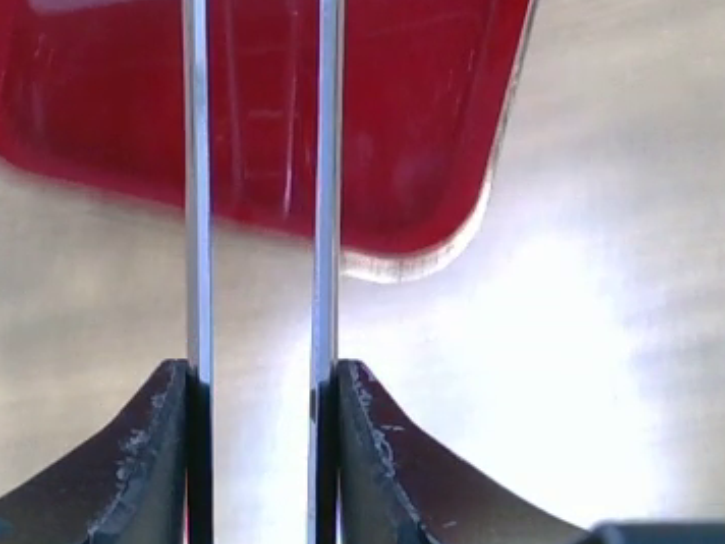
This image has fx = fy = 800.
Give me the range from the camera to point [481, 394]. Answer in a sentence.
The z-distance from the camera to point [481, 394] is 287 millimetres.
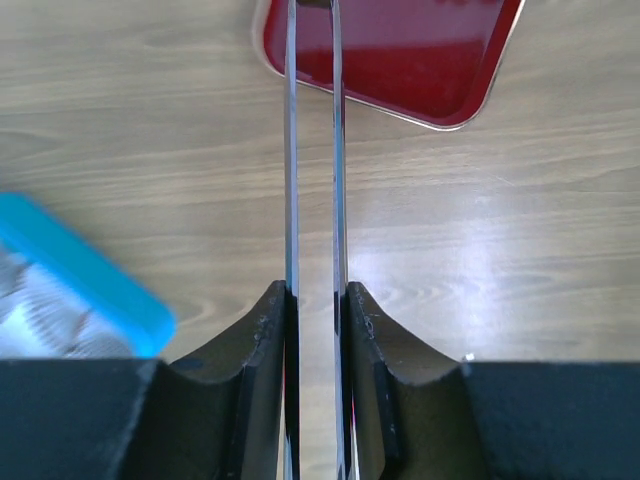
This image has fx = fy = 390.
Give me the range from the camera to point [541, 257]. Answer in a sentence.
The z-distance from the camera to point [541, 257] is 307 millimetres.
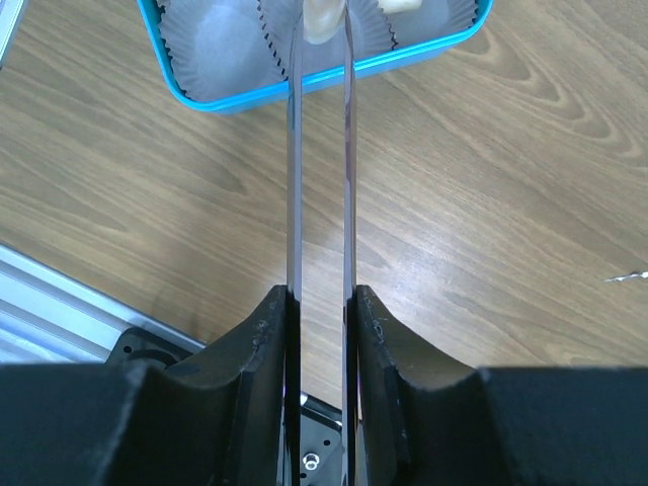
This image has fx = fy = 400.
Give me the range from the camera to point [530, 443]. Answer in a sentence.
The z-distance from the camera to point [530, 443] is 30 millimetres.
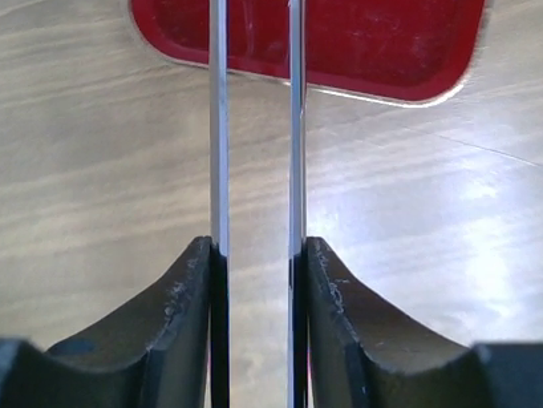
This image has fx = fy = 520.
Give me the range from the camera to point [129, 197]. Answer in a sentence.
The z-distance from the camera to point [129, 197] is 279 millimetres.
